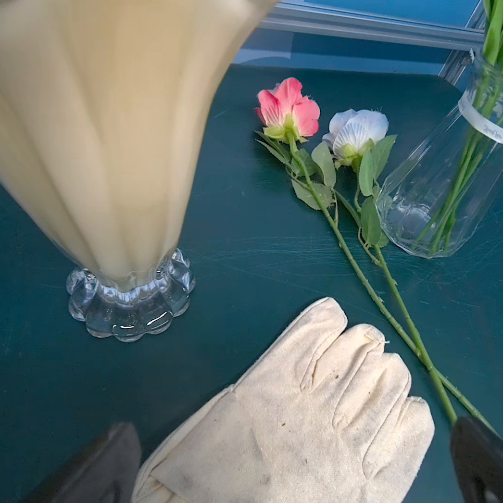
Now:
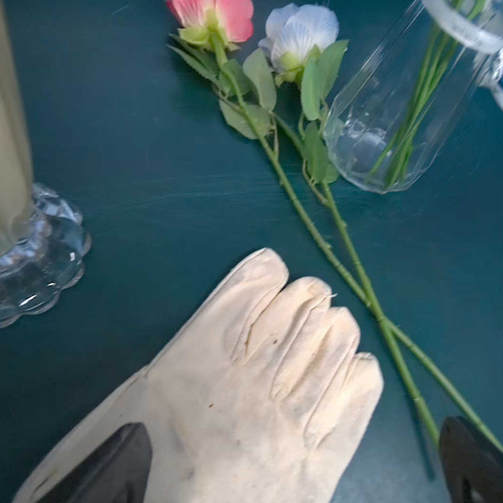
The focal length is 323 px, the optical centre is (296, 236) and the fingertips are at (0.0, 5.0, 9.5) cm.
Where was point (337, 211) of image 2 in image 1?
[389, 271]
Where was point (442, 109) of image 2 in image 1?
[480, 190]
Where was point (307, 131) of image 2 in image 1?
[363, 205]
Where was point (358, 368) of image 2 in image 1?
[411, 409]
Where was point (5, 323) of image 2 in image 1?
[134, 338]
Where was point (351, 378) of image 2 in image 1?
[405, 418]
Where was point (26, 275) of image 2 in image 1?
[154, 303]
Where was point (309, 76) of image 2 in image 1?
[365, 163]
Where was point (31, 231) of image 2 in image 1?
[165, 269]
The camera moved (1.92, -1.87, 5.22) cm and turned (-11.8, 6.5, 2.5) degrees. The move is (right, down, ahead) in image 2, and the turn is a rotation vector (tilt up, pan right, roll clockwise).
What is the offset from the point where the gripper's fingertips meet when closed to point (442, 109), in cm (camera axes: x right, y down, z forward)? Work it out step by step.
Same point in image 1: (480, 190)
Lens distortion: small
With the camera's turn undone = (480, 190) rotated by (11.8, -6.5, -2.5) degrees = (439, 116)
Shift in y = 116 - 109 = 7 px, too small to triangulate
Depth by eye ≈ 25.1 cm
Right of the camera ≈ 11.4 cm
Down from the camera ≈ -9.2 cm
From the fingertips = (right, down, depth) - fingertips = (11.4, -9.2, 25.1) - (0.0, 5.0, 9.5) = (11.4, -14.2, 15.6) cm
If I closed now, would that point be between the fingertips? no
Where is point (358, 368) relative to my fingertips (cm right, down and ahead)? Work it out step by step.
Same point in image 1: (411, 409)
Lens distortion: small
With the camera's turn undone = (411, 409) rotated by (11.8, -6.5, -2.5) degrees = (369, 323)
Shift in y = 323 - 368 = -45 px
Pixels from centre = 323 - 236 = 87 px
Depth = (focal length * move down - pixels from centre * move ahead) / shift = (323 * (-1.87) - 87 * 5.22) / (-45) = (-604.01 - 454.14) / (-45) = -1058.15 / (-45) = 23.5 cm
Right of the camera ≈ 4.5 cm
Down from the camera ≈ 8.9 cm
From the fingertips = (right, down, depth) - fingertips = (4.5, 8.9, 23.5) - (0.0, 5.0, 9.5) = (4.5, 3.9, 14.0) cm
If I closed now, would that point be between the fingertips? no
